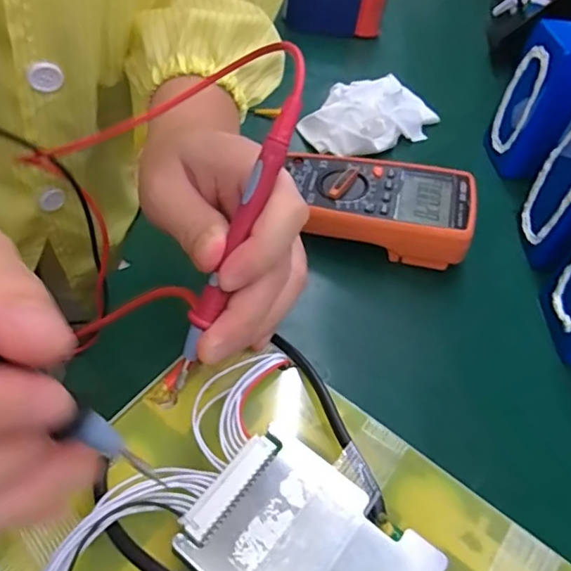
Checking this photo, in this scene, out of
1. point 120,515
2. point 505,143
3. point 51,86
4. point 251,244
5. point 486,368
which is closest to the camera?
point 120,515

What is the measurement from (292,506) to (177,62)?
24.4 cm

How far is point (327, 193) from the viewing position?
1.601ft

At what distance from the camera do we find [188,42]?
309 mm

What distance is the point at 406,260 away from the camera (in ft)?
1.631

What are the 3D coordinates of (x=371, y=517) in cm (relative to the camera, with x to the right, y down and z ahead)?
(3.2, 8.7, 20.9)

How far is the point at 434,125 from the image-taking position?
645 millimetres

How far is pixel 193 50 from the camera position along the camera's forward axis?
30.9cm

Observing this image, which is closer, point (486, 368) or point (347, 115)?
point (486, 368)

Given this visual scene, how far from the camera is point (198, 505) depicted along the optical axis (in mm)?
202

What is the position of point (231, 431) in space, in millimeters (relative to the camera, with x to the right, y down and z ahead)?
(-23, 60, 224)

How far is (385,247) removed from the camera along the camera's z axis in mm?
487

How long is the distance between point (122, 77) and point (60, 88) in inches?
1.60

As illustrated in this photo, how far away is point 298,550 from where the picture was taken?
19.7 cm

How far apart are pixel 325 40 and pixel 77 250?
0.515m

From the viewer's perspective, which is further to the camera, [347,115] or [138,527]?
[347,115]

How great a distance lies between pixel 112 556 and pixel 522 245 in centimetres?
46.1

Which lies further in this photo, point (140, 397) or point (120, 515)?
point (140, 397)

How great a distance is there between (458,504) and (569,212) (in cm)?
32.3

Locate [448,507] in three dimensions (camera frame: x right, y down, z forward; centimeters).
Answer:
(6.5, 8.8, 22.5)

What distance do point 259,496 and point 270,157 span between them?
13.0 cm

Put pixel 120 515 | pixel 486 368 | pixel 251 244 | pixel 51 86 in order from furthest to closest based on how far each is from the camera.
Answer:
1. pixel 486 368
2. pixel 51 86
3. pixel 251 244
4. pixel 120 515

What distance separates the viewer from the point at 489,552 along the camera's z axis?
21.5cm
